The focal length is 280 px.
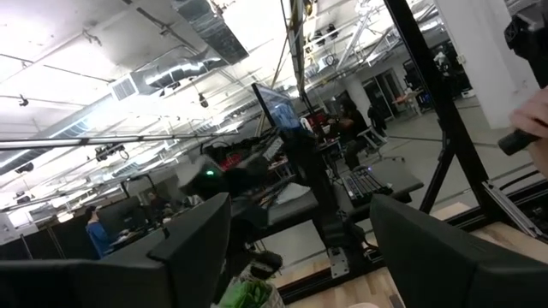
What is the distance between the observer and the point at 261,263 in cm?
43.1

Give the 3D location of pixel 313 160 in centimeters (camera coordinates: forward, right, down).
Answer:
(69.5, 9.3, 1.0)

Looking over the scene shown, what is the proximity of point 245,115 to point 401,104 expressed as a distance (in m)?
2.82

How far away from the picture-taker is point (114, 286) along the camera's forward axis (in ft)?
0.14

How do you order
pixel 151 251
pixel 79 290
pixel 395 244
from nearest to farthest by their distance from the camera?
pixel 79 290 < pixel 151 251 < pixel 395 244

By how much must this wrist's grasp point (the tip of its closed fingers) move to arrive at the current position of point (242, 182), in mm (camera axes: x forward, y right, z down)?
(404, -72, 29)

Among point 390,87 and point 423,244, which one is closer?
point 423,244

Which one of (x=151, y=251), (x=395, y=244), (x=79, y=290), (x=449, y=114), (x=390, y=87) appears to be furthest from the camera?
(x=390, y=87)

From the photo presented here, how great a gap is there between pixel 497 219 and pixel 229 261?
670 millimetres

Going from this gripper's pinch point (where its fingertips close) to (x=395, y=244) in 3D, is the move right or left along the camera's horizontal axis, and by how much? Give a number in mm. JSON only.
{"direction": "right", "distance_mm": 28}

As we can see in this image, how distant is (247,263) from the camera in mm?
425

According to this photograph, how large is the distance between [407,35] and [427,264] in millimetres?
710

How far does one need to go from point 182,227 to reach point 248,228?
1.133 ft

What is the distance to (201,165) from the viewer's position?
45.5 centimetres

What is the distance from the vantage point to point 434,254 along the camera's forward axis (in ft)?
0.23

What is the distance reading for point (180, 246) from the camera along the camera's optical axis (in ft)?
0.21

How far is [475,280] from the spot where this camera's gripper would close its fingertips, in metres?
0.06

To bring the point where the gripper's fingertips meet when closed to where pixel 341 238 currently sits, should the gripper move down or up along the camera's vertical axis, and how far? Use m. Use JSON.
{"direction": "down", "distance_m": 0.196}

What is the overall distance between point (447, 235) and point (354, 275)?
28.98 inches

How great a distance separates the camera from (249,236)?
40.9cm

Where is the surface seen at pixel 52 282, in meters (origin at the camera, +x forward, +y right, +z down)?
(0.036, -0.029, 0.016)

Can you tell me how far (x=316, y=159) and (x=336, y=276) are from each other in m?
0.32

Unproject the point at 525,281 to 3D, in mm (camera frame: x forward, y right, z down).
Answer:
(48, 43, 22)

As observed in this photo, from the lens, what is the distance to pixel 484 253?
0.06 m

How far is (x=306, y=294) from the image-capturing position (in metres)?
0.75

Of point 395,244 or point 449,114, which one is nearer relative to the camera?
point 395,244

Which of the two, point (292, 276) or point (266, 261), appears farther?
point (292, 276)
